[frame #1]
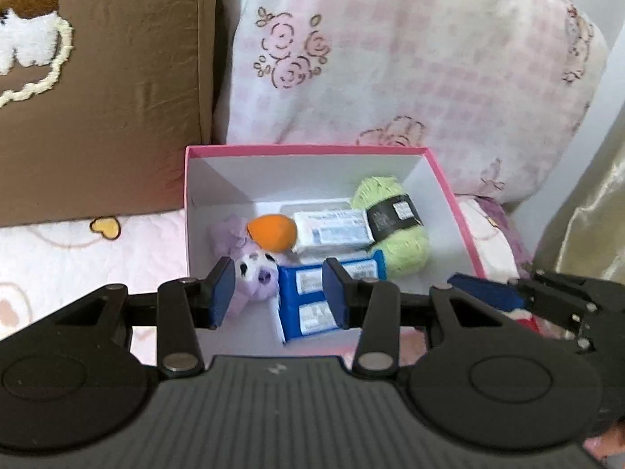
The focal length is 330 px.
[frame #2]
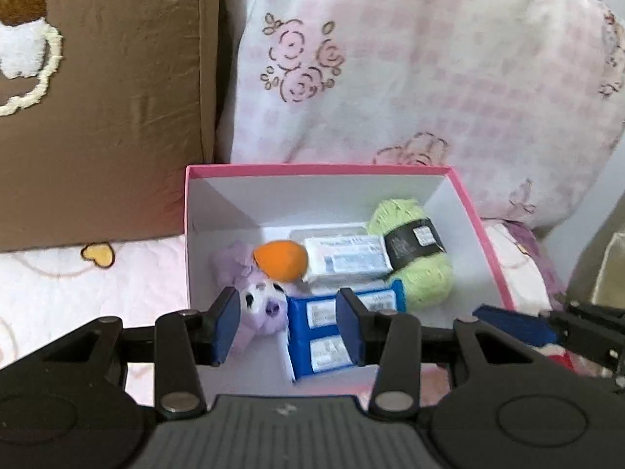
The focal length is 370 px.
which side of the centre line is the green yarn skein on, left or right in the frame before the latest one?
right
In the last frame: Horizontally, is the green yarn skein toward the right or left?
right
